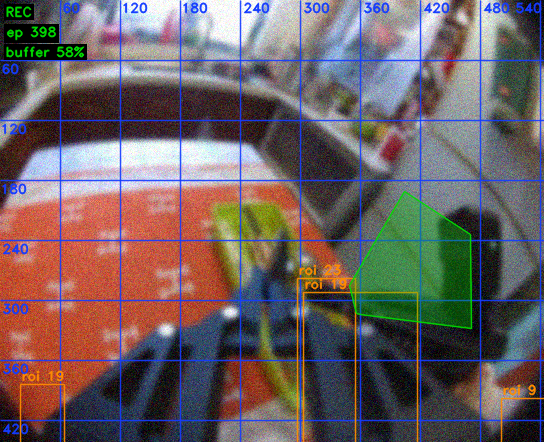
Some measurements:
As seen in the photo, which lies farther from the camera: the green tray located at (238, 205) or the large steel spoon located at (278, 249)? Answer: Of the green tray located at (238, 205) and the large steel spoon located at (278, 249), the one with the larger depth is the green tray.
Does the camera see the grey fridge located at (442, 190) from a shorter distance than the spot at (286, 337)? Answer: nope
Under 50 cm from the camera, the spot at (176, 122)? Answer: nope
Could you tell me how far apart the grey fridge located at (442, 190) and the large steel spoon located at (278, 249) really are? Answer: The grey fridge located at (442, 190) and the large steel spoon located at (278, 249) are 59.3 cm apart.
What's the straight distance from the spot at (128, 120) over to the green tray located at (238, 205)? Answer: The distance of the spot at (128, 120) from the green tray located at (238, 205) is about 73.3 cm.
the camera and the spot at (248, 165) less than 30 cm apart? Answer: nope
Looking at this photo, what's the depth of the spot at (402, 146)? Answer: The spot at (402, 146) has a depth from the camera of 62.6 cm.
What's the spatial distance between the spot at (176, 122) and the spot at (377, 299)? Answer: The spot at (377, 299) lies at a distance from the spot at (176, 122) of about 95.3 cm.
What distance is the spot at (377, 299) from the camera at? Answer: The camera sees the spot at (377, 299) at a depth of 15.5 cm.
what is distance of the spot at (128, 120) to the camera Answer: The camera is separated from the spot at (128, 120) by 67.0 cm.
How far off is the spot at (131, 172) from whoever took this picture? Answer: From the viewpoint of this photo, the spot at (131, 172) is 35.1 cm away.
